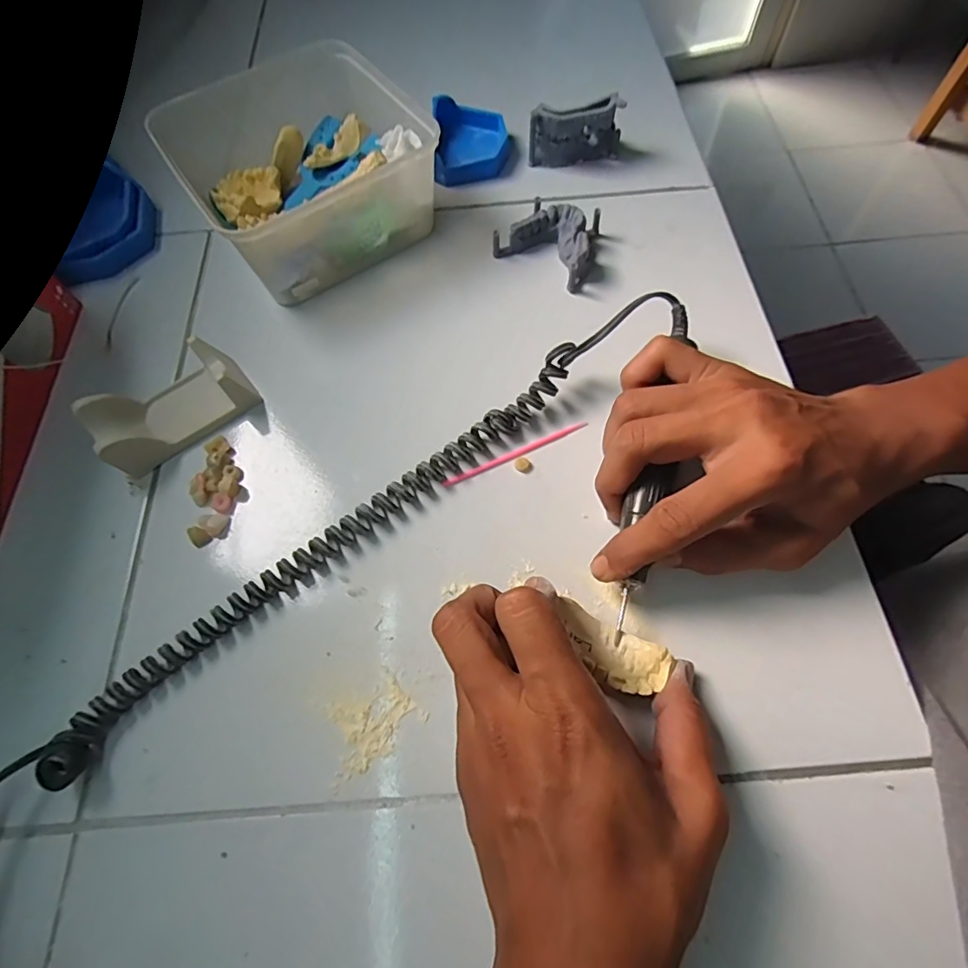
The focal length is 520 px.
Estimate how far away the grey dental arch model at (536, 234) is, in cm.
38.3
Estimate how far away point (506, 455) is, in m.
0.31
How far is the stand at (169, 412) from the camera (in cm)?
32.6
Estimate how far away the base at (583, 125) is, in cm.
41.9
